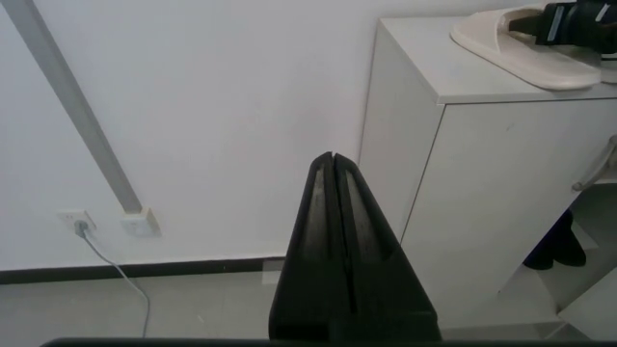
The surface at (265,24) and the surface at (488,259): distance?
~22.3 in

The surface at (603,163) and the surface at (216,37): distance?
~23.8 in

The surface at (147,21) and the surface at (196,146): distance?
~10.3 in

